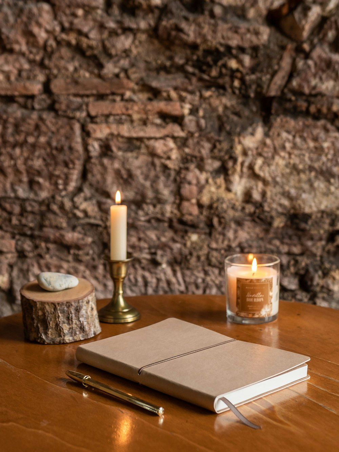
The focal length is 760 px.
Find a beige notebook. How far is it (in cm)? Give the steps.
Position in the image: (195, 363)
Opposite edges: (78, 349), (307, 378)
Span in pixels = √((307 − 78)² + (378 − 349)²) = 231 px
Actual span ≈ 23.0 cm
Depth = focal length × actual span ÷ span in pixels = 760 × 23.0 ÷ 231 = 75.7 cm
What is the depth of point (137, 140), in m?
1.222
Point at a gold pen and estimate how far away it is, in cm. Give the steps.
Position in the image: (114, 392)
Opposite edges: (66, 372), (162, 412)
Span in pixels = √((162 − 66)² + (412 − 372)²) = 104 px
Actual span ≈ 10.1 cm
Depth = focal length × actual span ÷ span in pixels = 760 × 10.1 ÷ 104 = 73.8 cm
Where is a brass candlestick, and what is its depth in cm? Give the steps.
Position in the image: (117, 298)
Opposite edges: (117, 322), (127, 252)
Span in pixels = √((127 − 117)² + (322 − 252)²) = 71 px
Actual span ≈ 8.8 cm
Depth = focal length × actual span ÷ span in pixels = 760 × 8.8 ÷ 71 = 94.2 cm
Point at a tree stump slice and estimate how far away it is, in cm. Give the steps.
Position in the image: (59, 313)
Opposite edges: (22, 312), (97, 314)
Span in pixels = √((97 − 22)² + (314 − 312)²) = 75 px
Actual span ≈ 8.4 cm
Depth = focal length × actual span ÷ span in pixels = 760 × 8.4 ÷ 75 = 85.1 cm
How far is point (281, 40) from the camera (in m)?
1.204
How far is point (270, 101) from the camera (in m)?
1.225
